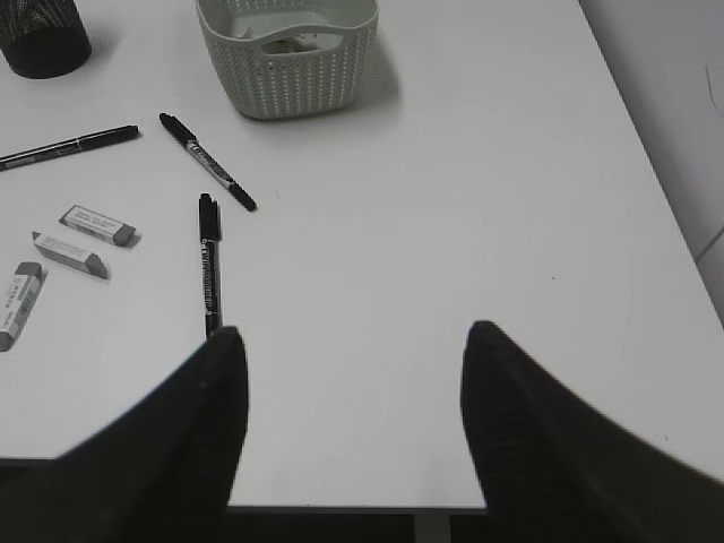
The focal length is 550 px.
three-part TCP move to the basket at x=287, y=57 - 50mm left, 29mm up, 376mm forward
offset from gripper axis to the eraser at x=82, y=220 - 205mm left, 82mm down
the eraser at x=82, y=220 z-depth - 425mm
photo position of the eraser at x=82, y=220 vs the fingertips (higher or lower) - higher
